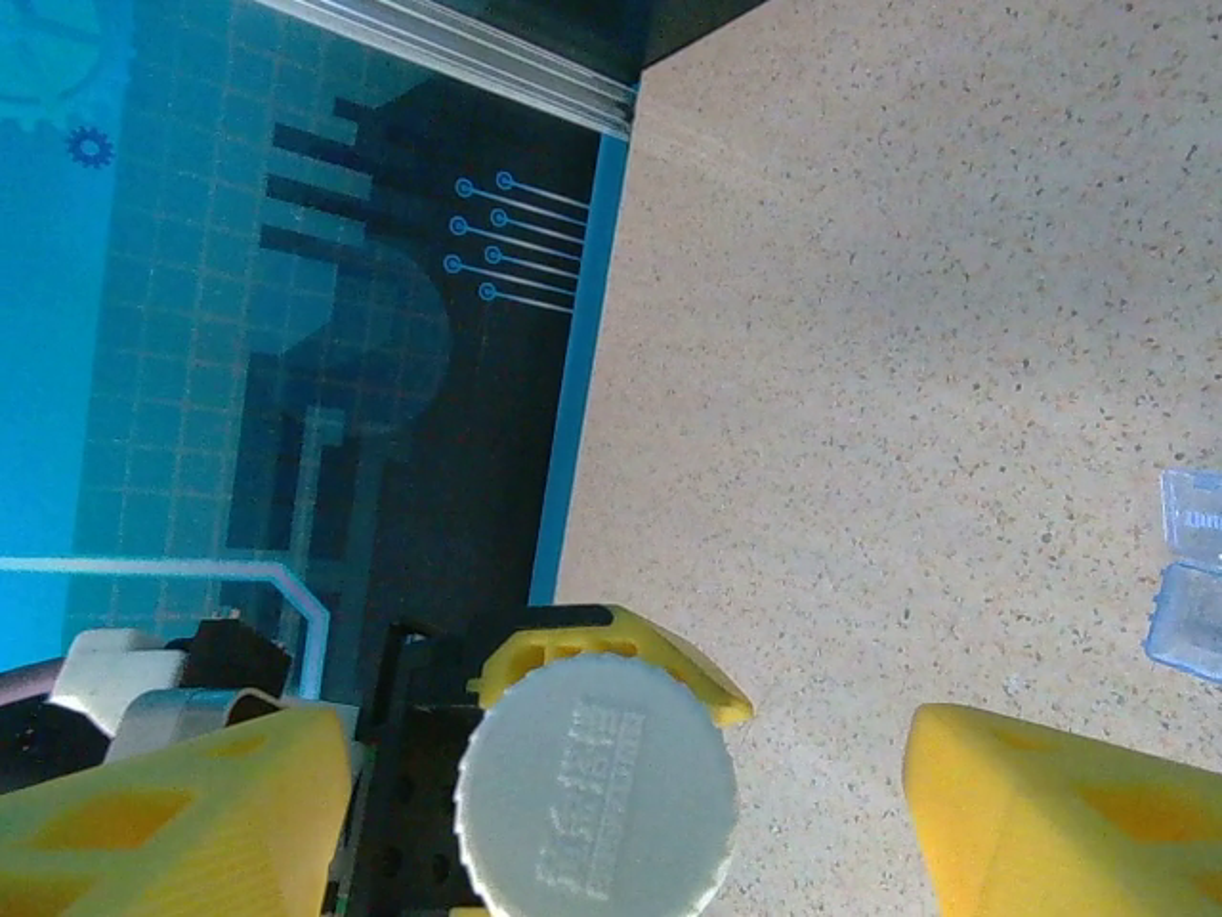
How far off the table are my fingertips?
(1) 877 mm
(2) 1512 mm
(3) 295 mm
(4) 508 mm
3
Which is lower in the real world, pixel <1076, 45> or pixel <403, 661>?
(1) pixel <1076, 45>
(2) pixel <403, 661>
1
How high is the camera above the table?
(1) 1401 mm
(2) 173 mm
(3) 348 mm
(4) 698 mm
3
